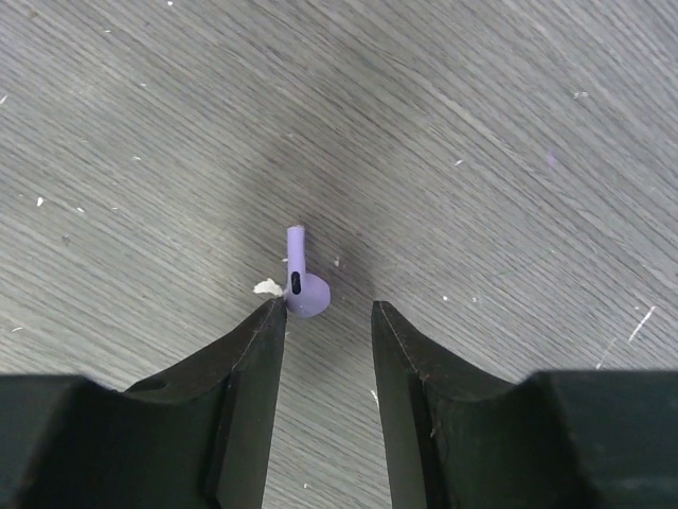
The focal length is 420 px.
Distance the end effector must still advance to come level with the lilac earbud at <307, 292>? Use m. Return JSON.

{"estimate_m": 0.006}

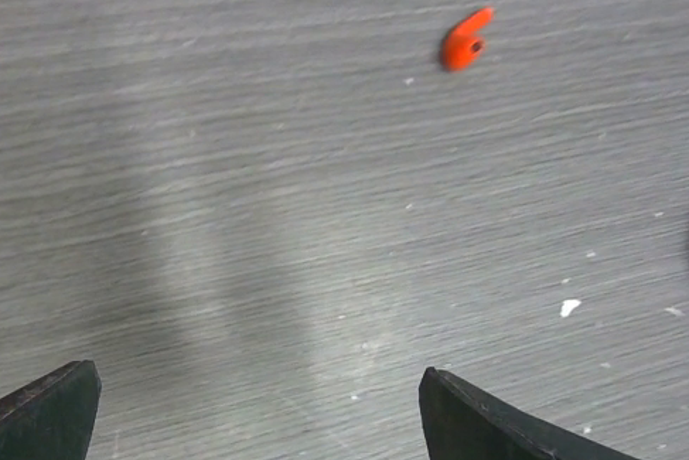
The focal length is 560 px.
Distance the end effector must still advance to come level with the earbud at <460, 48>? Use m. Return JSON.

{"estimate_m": 0.148}

